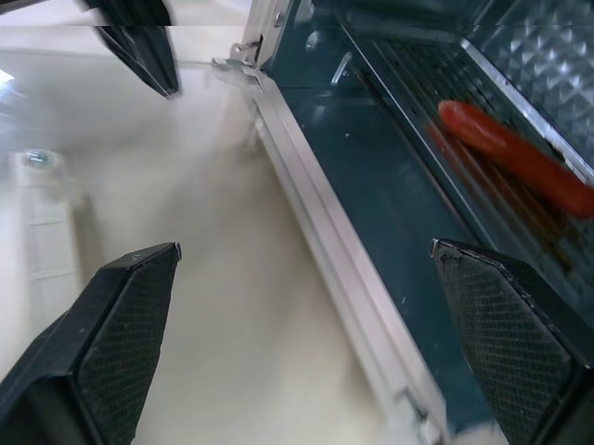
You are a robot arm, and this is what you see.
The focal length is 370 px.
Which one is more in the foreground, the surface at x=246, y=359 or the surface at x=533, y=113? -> the surface at x=246, y=359
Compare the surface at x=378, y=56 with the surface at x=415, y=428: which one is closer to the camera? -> the surface at x=415, y=428
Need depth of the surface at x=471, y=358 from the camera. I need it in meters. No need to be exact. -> 0.08 m
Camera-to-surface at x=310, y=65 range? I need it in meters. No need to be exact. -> 0.26 m
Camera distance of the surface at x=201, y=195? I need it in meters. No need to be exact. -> 0.24 m
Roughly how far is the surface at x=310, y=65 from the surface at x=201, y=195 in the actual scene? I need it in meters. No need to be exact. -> 0.12 m
